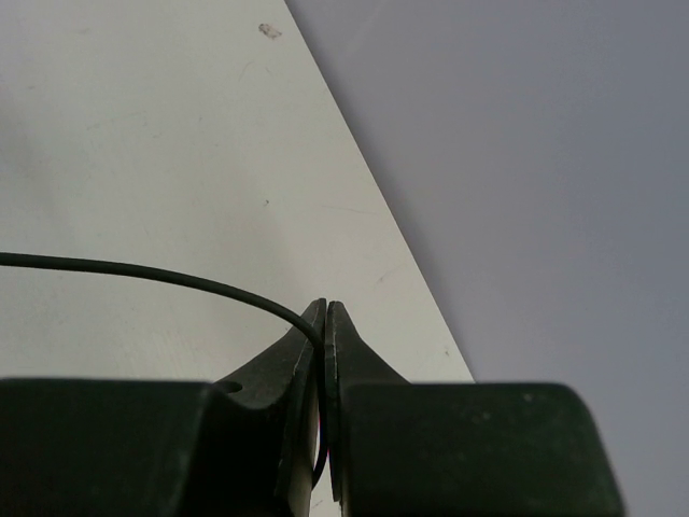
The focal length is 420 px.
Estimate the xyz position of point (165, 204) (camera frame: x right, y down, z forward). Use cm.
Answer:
(-19.1, -6.5, 44.7)

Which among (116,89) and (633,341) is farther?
(116,89)

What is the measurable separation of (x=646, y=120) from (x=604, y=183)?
0.059 meters

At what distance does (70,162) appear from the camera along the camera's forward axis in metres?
0.416

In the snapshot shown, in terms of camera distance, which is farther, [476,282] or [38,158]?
[476,282]

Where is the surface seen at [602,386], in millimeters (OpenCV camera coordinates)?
(269, 126, 436)

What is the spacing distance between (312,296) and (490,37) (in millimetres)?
328

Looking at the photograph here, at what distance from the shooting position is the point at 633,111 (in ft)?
1.109

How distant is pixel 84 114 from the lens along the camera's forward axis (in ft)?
1.429

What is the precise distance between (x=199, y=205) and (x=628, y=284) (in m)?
0.437

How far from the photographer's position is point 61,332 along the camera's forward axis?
370 mm

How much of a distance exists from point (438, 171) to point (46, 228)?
16.56 inches

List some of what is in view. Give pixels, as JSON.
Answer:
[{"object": "cord", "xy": [163, 275]}]

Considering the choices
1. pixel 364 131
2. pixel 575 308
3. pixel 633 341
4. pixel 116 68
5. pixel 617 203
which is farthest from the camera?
pixel 364 131

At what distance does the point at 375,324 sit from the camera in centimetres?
52.3

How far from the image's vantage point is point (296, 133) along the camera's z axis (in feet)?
1.821

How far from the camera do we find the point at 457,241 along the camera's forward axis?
528 millimetres

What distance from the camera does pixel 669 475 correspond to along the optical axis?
1.349 ft
